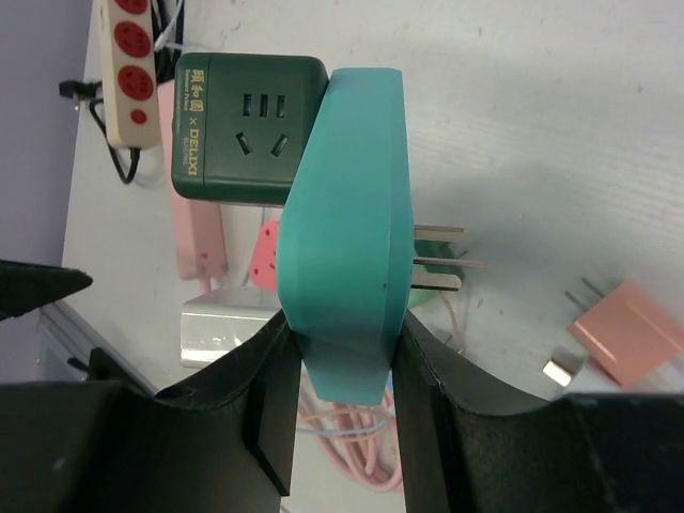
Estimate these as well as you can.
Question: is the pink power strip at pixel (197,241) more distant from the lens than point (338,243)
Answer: Yes.

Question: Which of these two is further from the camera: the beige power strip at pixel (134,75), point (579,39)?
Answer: The beige power strip at pixel (134,75), it's more distant.

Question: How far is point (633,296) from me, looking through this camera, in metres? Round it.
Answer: About 0.22 m from the camera.

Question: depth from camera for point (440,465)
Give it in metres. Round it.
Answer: The depth is 0.07 m.

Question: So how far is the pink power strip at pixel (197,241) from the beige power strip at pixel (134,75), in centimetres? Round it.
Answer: 20 cm

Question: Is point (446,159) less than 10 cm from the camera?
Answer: No.

